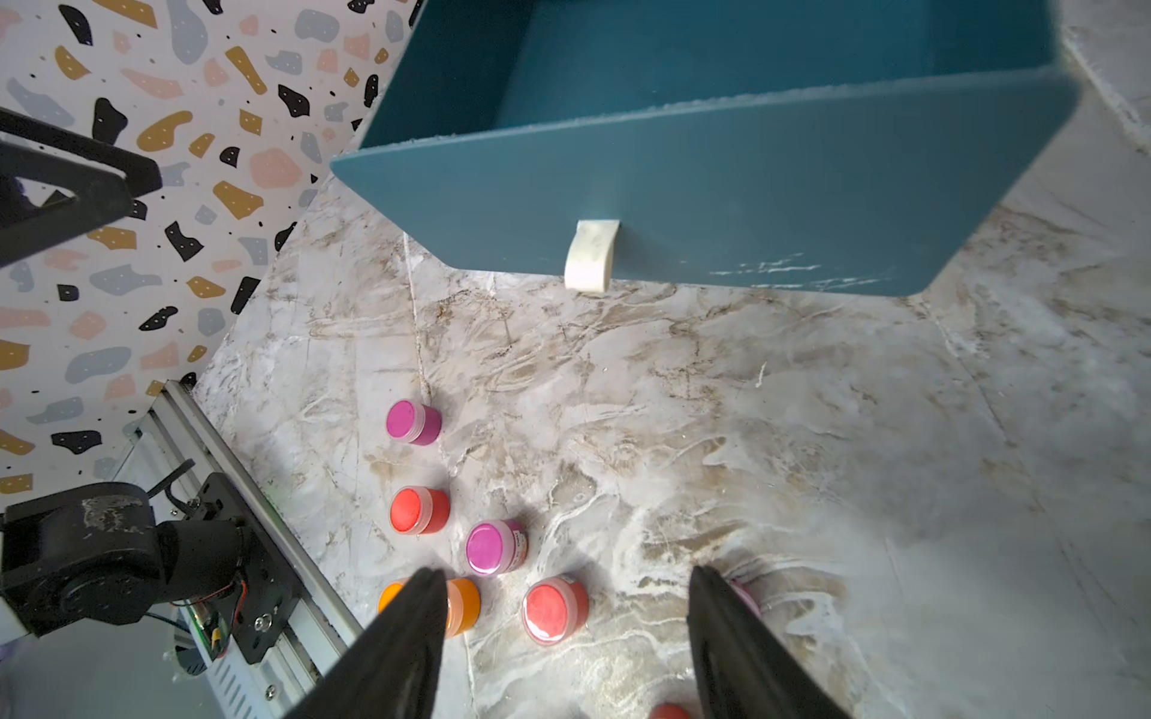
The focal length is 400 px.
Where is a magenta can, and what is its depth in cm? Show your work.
Location: (413, 420)
Opposite edges: (387, 417), (440, 428)
Span in pixels = √((440 - 387)² + (428 - 417)²) = 54 px
True span ≈ 4.4 cm
Depth = focal length × true span / span in pixels = 400 × 4.4 / 54 = 32.6 cm
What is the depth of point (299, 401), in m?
0.445
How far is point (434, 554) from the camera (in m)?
0.324
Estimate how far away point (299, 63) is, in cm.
55.9
